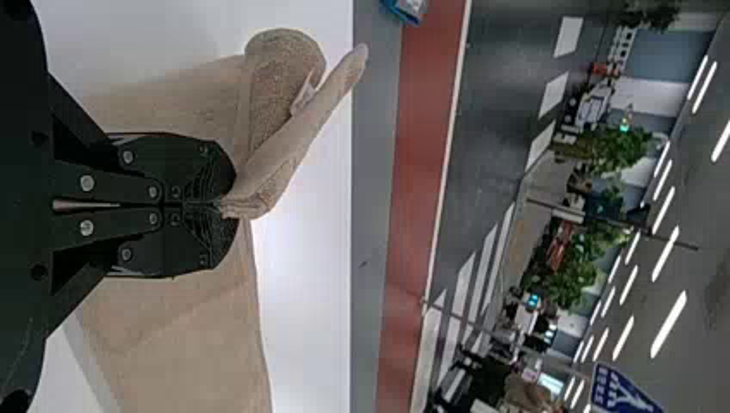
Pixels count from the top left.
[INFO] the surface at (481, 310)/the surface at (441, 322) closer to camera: the surface at (441, 322)
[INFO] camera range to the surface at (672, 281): 6.3 metres
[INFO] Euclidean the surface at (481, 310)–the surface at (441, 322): 2.3 metres
